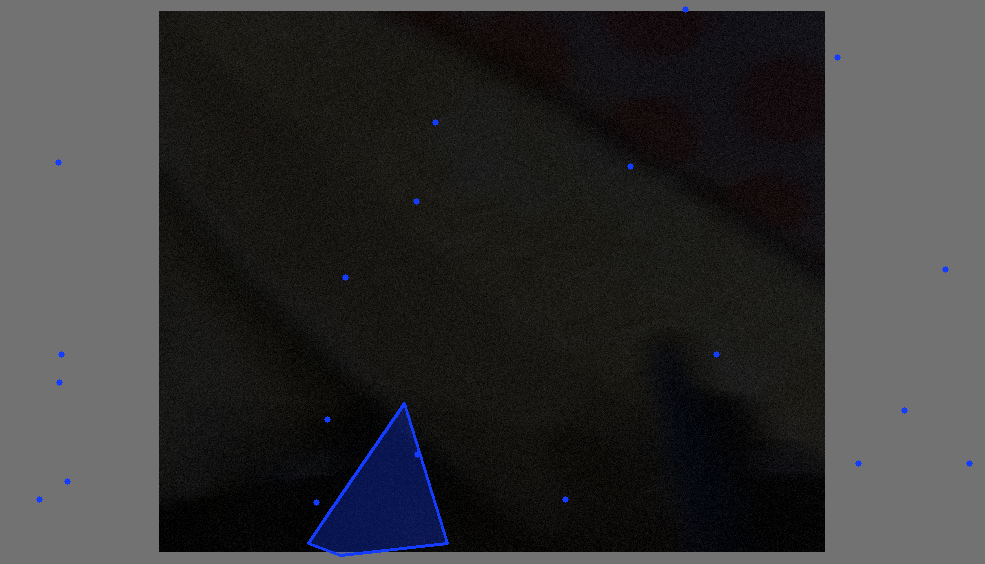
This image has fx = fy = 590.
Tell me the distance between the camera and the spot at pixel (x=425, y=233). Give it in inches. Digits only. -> 5.5
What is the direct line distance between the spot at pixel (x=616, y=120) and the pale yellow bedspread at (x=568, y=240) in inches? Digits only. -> 1.6
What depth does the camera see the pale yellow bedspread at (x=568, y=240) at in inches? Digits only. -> 6.0
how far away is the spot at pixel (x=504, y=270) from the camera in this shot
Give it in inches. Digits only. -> 5.7
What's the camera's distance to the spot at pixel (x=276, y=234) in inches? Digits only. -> 4.5
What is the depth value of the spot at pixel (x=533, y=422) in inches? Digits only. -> 4.9
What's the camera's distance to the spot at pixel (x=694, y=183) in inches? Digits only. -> 6.9
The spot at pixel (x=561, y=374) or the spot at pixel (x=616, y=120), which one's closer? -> spot at pixel (x=561, y=374)
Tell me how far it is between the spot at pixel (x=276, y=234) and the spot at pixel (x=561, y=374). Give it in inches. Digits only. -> 2.8
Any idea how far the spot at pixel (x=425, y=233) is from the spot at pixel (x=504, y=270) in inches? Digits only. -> 0.8
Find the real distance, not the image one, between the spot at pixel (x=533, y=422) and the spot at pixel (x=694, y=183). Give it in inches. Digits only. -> 3.8
